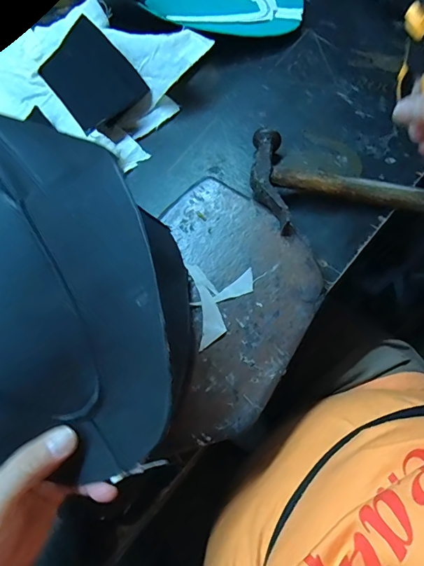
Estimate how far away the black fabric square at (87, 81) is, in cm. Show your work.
Edges: (60, 43), (123, 116)
True size ≈ 10.2 cm
Size in pixels = sqrt((123 - 60)^2 + (116 - 43)^2) = 96 px
Focal length ≈ 400 px
Depth = focal length * true size / size in pixels = 400 * 10.2 / 96 = 42.5 cm
